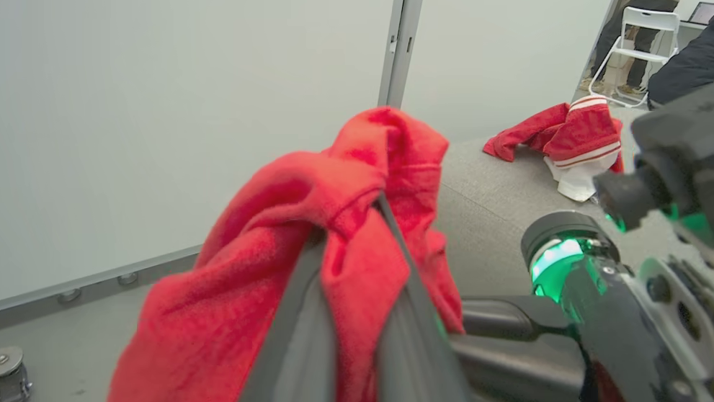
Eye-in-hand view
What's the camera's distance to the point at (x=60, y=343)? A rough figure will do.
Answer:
It's 57 centimeters away.
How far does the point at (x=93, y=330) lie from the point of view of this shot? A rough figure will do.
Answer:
About 60 centimeters from the camera.
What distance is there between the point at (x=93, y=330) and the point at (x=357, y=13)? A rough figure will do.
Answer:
About 76 centimeters apart.
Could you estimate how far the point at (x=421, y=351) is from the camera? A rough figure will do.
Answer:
Its depth is about 6 centimeters.
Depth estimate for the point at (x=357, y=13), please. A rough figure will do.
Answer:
Close to 66 centimeters.
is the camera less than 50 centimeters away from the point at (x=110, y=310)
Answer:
no
